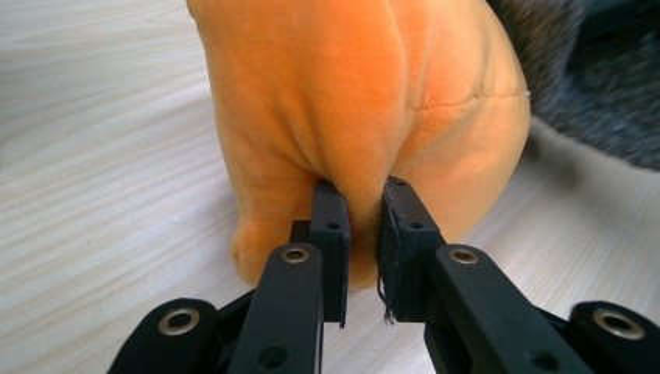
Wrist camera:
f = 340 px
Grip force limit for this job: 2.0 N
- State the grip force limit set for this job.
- 2.0 N
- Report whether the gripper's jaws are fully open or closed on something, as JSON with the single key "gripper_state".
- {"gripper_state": "closed on something"}
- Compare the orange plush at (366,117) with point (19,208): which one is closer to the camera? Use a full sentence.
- Of the orange plush at (366,117) and point (19,208), the camera is closer to the orange plush at (366,117).
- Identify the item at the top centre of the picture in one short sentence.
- It is a soft orange plush object with a stitched seam.
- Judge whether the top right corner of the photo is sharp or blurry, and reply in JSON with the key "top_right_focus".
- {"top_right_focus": "blurry"}
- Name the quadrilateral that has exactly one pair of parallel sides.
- A trapezoid (trapezium in British English)
